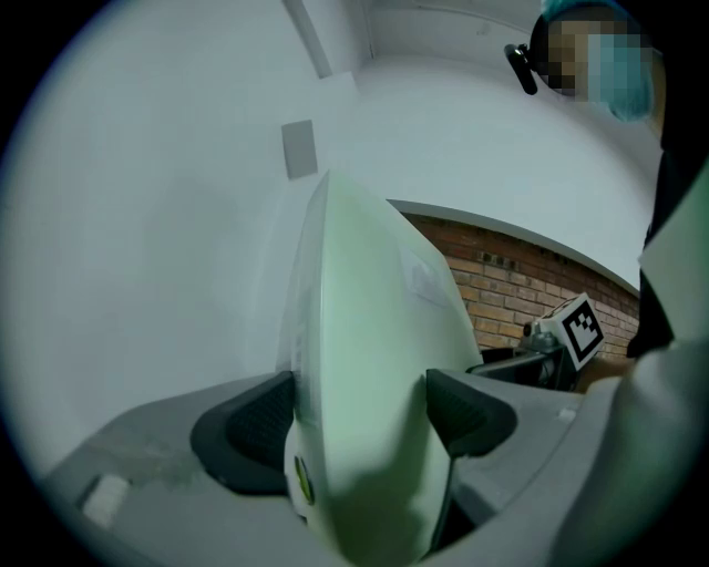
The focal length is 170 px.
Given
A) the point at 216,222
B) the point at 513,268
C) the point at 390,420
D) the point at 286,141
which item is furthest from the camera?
the point at 513,268

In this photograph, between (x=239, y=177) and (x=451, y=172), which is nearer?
(x=239, y=177)

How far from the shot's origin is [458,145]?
512 mm

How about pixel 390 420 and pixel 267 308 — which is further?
pixel 267 308

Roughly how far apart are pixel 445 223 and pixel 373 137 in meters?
0.497

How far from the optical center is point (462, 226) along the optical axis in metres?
0.644

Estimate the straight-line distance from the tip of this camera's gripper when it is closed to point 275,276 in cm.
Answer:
56.5

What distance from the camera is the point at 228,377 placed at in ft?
1.502

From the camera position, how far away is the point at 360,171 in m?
0.593

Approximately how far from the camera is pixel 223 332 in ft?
1.440

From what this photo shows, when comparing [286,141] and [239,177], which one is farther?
[286,141]

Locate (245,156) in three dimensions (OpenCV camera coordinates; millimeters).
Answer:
(-351, -411, 386)

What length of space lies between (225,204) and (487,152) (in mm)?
995

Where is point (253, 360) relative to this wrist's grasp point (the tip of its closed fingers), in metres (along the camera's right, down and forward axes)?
(-0.397, 0.219, 0.426)

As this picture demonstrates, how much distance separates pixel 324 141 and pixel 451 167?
1.701ft

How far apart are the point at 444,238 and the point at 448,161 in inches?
12.67

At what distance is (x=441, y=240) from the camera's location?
0.663 meters

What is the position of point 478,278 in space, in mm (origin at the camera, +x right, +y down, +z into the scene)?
(508, -39, 618)

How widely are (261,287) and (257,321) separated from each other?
0.128 meters

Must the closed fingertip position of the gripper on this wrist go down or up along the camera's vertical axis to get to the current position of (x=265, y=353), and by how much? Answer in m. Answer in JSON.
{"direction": "down", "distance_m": 0.190}

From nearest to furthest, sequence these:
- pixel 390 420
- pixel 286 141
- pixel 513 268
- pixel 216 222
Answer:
pixel 390 420, pixel 216 222, pixel 286 141, pixel 513 268

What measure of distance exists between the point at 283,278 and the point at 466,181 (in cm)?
78.0

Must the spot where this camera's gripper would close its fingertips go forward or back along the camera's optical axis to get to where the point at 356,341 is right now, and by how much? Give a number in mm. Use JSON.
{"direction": "back", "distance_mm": 42}

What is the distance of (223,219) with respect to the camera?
1.270 ft

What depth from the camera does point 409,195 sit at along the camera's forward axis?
0.552 metres

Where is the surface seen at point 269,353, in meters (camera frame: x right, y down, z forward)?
(-0.321, 0.243, 0.548)

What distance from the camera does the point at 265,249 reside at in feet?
1.930
